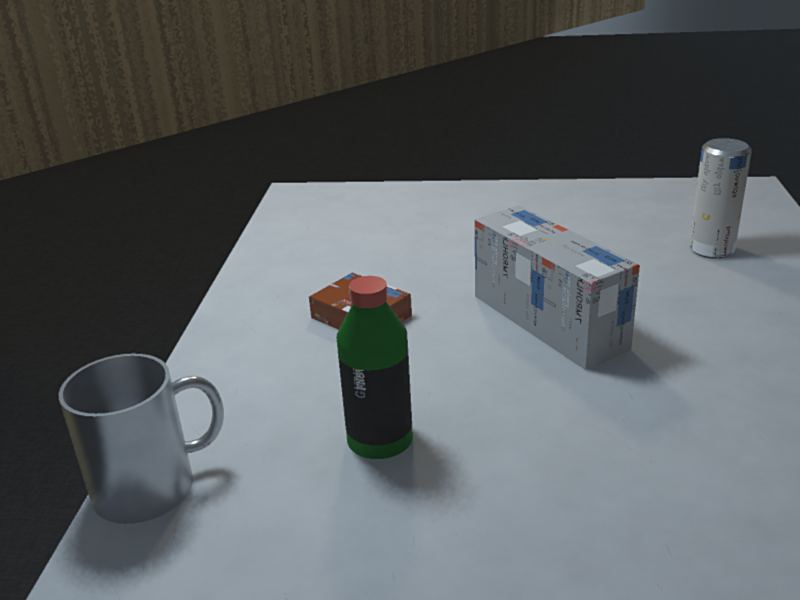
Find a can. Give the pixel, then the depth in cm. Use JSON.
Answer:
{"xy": [719, 197], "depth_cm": 96.6}

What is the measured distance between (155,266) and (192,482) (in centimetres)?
205.2

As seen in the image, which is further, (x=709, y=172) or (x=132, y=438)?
(x=709, y=172)

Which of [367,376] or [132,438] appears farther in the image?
[367,376]

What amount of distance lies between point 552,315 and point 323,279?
0.989ft

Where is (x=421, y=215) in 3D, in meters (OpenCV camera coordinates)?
(0.030, -0.116, 1.161)

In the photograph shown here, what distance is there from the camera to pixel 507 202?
3.889 feet

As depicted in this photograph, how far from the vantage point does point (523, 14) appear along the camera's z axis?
494.2cm

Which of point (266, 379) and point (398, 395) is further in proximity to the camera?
point (266, 379)

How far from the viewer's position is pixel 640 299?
0.934 metres

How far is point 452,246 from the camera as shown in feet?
3.519

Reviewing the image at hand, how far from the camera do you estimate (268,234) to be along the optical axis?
3.715ft

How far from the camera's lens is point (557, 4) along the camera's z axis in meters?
5.094

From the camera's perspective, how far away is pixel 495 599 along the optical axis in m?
0.587

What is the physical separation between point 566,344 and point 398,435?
0.216 metres

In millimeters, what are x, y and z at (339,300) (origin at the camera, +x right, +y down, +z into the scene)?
(-65, 1, 908)

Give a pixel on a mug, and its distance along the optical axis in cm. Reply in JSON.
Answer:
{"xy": [136, 439], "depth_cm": 63.5}

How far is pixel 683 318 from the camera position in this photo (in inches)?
35.23

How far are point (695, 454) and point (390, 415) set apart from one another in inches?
10.15
